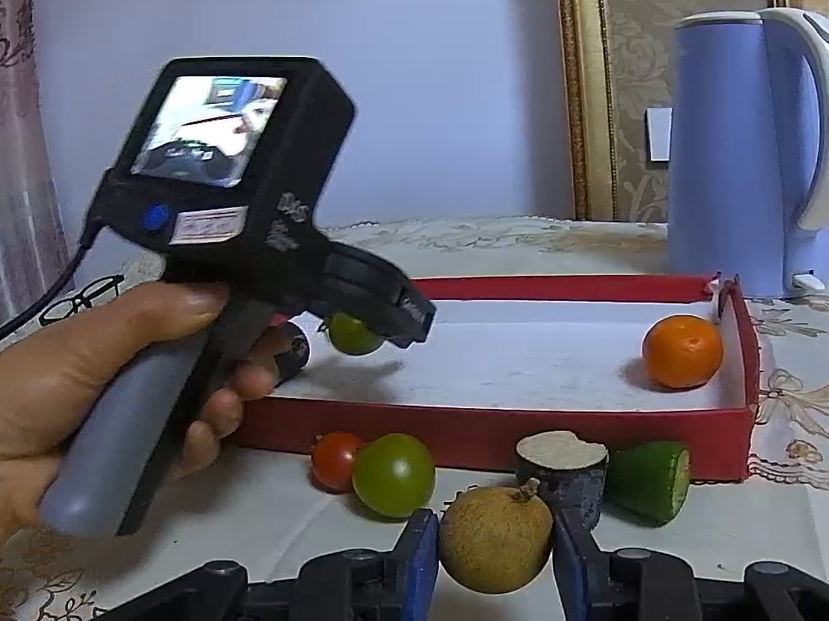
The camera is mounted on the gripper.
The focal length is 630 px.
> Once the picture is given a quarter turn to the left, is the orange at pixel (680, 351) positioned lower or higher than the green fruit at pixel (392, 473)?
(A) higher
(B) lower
(A) higher
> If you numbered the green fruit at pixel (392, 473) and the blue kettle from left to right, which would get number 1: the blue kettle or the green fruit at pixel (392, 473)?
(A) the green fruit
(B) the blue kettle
(A) the green fruit
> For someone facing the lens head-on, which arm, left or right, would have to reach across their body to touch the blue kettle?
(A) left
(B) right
(B) right
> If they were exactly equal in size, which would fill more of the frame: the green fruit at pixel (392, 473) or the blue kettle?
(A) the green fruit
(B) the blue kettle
(A) the green fruit
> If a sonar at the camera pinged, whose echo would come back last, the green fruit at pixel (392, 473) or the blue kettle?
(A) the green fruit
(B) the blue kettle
(B) the blue kettle
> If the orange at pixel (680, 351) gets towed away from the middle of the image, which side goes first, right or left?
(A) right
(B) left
(A) right
